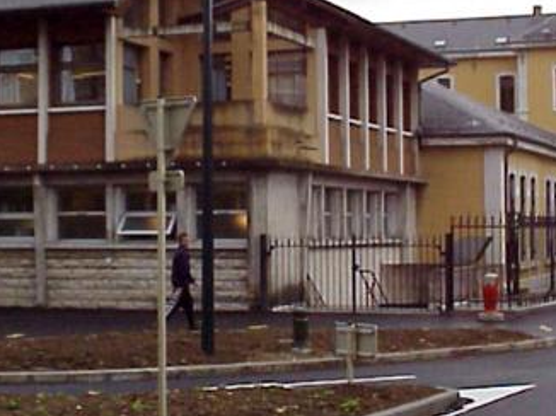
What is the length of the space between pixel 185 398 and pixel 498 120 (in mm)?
35411

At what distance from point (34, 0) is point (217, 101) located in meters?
4.64

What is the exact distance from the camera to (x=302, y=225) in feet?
112

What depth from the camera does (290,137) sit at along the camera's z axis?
33489 millimetres

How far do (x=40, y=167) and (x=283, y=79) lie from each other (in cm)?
760

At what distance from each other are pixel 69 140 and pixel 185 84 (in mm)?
3453

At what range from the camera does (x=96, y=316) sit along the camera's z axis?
3121cm

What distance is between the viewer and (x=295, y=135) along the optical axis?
3383cm

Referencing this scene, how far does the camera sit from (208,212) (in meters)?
21.5

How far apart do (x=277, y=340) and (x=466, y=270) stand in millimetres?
15505

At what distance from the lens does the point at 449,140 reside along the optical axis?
46.4 meters

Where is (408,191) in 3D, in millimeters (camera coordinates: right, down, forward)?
(3964, -496, 45248)

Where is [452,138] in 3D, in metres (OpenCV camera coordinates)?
(5.44, -2.15, 46.31)

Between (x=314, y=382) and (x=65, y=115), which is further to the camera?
(x=65, y=115)

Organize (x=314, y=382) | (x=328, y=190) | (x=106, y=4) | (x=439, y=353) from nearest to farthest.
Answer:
1. (x=314, y=382)
2. (x=439, y=353)
3. (x=106, y=4)
4. (x=328, y=190)

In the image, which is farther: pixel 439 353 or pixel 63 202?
pixel 63 202

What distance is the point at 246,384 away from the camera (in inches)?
774

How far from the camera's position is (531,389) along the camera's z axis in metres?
19.0

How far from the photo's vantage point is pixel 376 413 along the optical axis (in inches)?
600

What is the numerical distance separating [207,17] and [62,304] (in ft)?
43.1

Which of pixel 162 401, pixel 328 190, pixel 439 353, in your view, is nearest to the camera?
pixel 162 401

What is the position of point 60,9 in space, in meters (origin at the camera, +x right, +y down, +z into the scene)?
(-4.69, -4.29, 31.82)

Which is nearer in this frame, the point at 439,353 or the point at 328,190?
the point at 439,353
